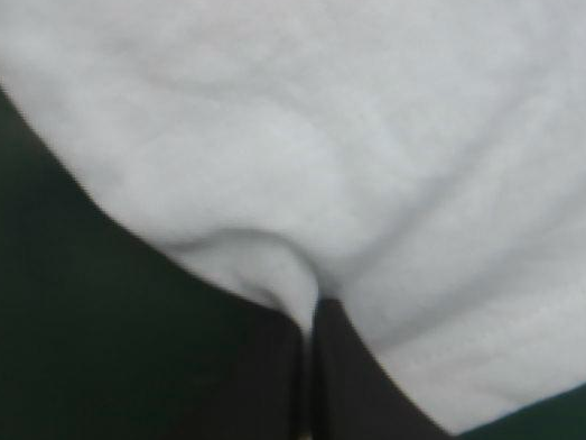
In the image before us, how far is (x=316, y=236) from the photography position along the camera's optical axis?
0.105m

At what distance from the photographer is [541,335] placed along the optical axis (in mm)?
122

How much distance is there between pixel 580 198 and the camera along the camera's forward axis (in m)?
0.113

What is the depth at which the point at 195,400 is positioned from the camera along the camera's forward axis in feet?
0.384

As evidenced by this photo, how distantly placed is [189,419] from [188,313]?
34 millimetres

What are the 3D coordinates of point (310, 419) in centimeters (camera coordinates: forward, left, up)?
(11.5, -0.4, -4.0)

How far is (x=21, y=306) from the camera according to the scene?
4.07 inches

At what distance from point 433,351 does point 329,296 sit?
0.027 meters

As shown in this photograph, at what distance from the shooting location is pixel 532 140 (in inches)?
4.23

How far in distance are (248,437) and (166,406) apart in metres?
0.053

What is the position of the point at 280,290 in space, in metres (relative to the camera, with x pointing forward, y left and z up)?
(0.105, 0.002, -0.013)

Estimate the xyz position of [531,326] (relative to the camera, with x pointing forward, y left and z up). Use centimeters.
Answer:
(12.2, -5.2, -2.3)

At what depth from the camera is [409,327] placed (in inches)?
4.76

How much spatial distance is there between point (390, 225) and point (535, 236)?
0.105 feet

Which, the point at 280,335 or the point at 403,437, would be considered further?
the point at 280,335

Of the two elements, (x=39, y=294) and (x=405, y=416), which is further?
(x=39, y=294)

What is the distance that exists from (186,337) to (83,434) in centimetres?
3.2

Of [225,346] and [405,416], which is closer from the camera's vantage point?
[405,416]

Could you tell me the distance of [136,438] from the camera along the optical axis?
0.120 m

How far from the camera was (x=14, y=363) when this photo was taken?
0.357 ft

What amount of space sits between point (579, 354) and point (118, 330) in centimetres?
9.6
